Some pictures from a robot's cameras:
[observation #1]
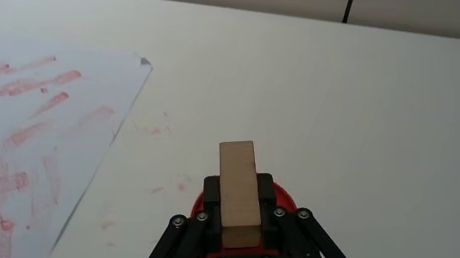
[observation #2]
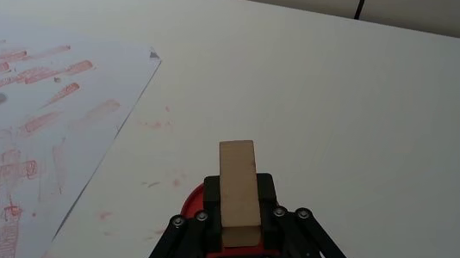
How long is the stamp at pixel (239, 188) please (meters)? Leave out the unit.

0.049

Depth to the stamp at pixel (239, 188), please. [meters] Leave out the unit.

0.155

